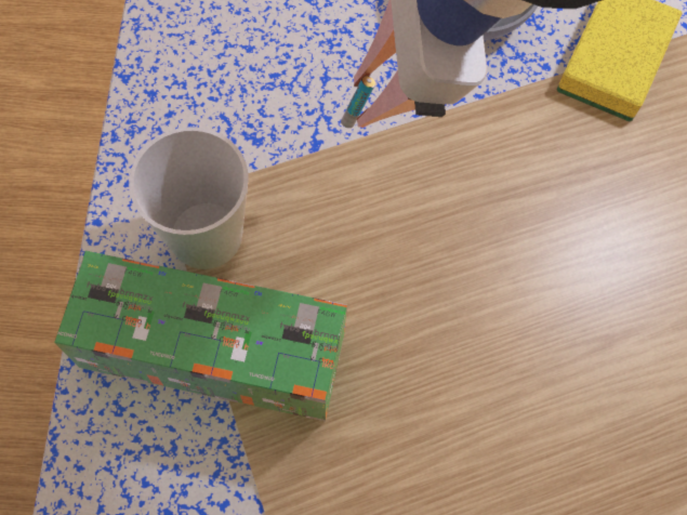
Input: distance from camera to the surface at x=172, y=209 in cm? Round it.
Output: 72 centimeters
Input: From the camera, how far is the battery at x=358, y=102 in cm? Round it.
Output: 64 centimeters
Input: Need depth of the box at x=203, y=334 from the camera. In cm, please. Round it.
Output: 63 centimeters
Input: How far from the camera would you say the cup at x=193, y=194 is in cm? Round it.
Output: 73 centimeters
Input: Estimate depth: the sponge at x=620, y=53. In cm, please. Round it.
Output: 77 centimeters
Input: Report the depth value at the surface at x=239, y=210. In cm, please. Round it.
Output: 64 centimeters
